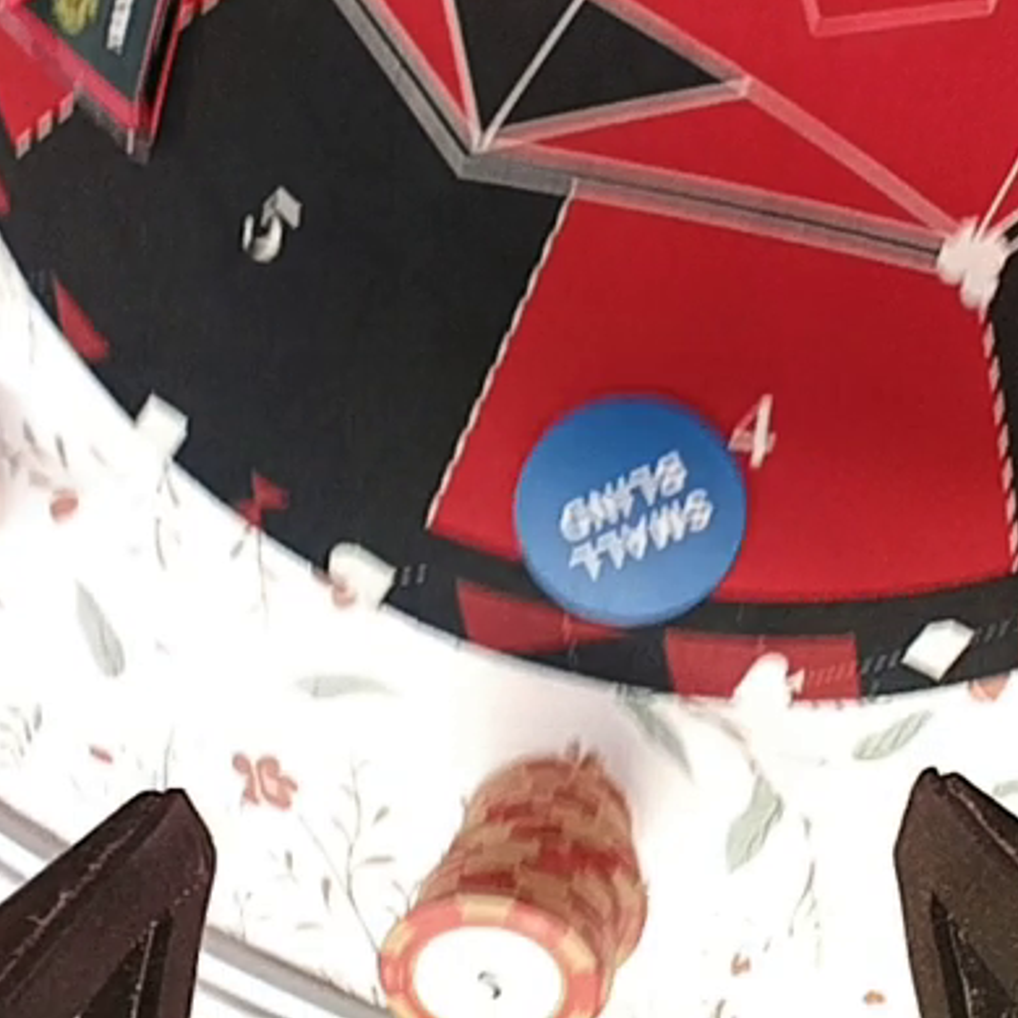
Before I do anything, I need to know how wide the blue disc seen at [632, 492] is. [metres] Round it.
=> 0.05 m, roughly.
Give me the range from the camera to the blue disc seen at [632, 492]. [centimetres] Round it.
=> The depth is 19 cm.
